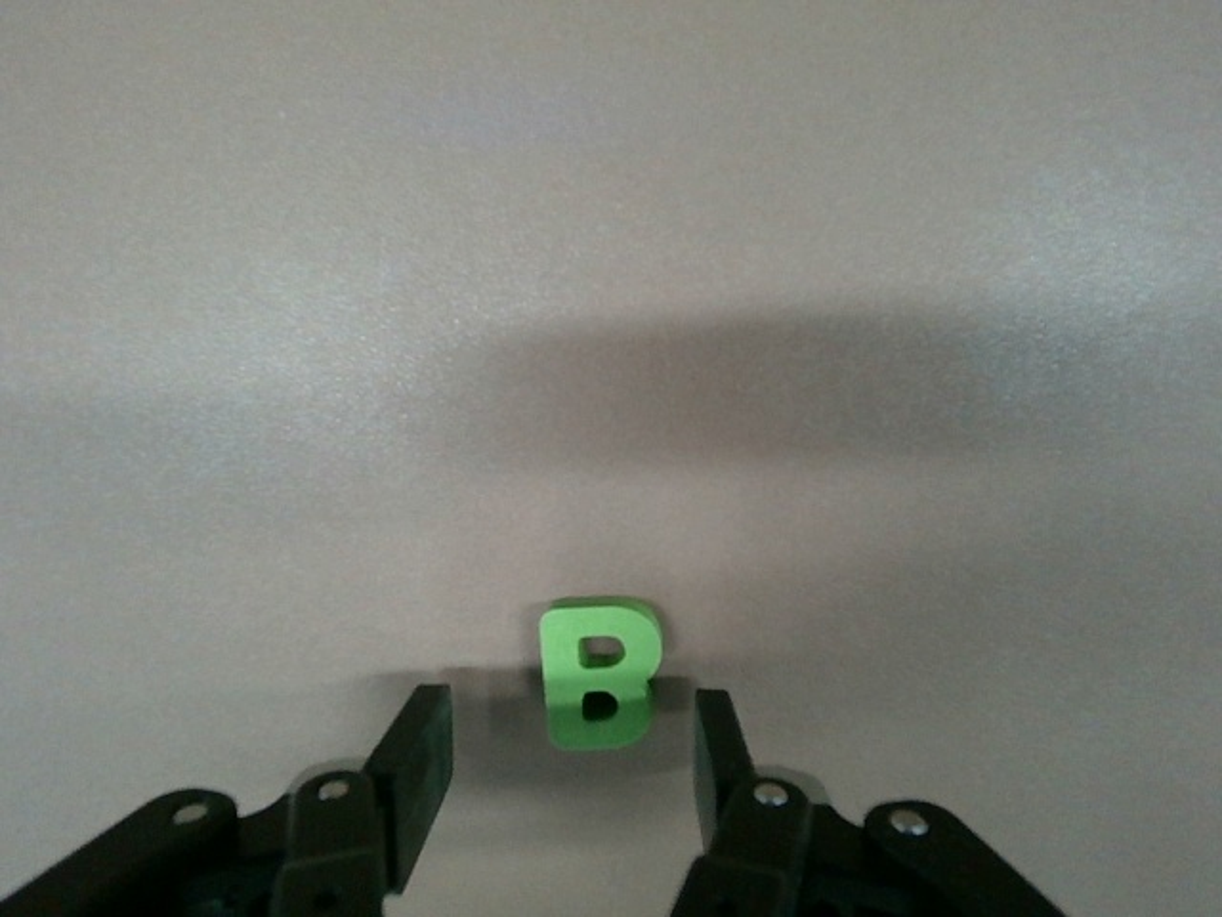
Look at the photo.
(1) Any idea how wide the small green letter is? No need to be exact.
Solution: ~23 mm.
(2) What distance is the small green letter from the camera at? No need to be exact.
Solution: ~160 mm.
